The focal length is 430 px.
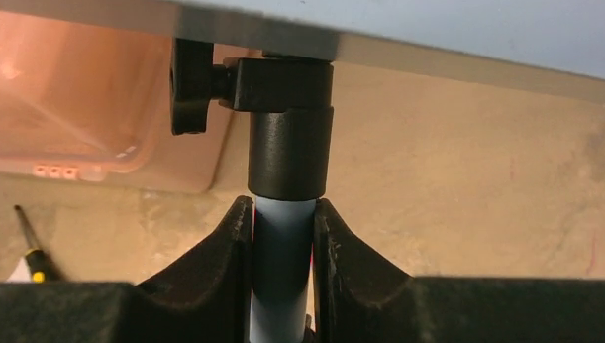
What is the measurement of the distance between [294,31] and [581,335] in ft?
0.268

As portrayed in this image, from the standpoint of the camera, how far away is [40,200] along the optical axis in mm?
518

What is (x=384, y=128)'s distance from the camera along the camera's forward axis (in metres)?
0.368

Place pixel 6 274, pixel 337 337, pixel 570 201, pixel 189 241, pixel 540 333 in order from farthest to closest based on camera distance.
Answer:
pixel 6 274, pixel 189 241, pixel 570 201, pixel 337 337, pixel 540 333

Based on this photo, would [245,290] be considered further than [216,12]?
Yes

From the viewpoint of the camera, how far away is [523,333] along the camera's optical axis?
32mm

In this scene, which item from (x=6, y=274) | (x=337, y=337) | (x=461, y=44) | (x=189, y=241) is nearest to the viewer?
(x=337, y=337)

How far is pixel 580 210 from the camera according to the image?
28.9 cm

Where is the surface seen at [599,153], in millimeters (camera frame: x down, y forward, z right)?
(-13, 297, 202)

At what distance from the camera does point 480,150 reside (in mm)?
330

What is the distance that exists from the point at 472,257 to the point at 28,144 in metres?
0.367

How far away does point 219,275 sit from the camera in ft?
0.267

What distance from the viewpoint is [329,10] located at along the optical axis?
0.093m

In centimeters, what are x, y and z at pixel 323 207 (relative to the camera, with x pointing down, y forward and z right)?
(1.1, 13.0, 0.6)

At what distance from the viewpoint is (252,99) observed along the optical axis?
0.405 feet

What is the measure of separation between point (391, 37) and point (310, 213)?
0.188 feet

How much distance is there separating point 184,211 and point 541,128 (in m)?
0.317

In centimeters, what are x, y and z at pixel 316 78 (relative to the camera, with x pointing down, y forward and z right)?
(-2.8, 12.8, 0.4)

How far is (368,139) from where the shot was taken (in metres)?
0.371

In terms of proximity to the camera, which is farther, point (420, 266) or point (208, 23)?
point (420, 266)

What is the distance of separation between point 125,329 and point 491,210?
0.311 meters

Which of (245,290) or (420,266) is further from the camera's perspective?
(420,266)
